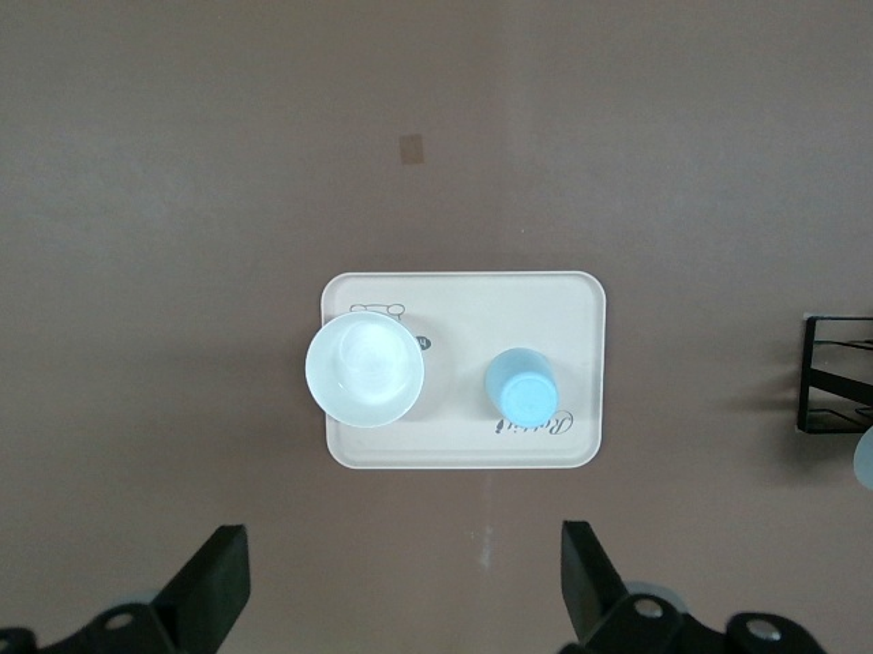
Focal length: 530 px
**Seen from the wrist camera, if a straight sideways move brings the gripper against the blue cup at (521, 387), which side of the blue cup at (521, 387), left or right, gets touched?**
Left.

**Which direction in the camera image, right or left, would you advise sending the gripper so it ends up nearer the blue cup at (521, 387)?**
Right.

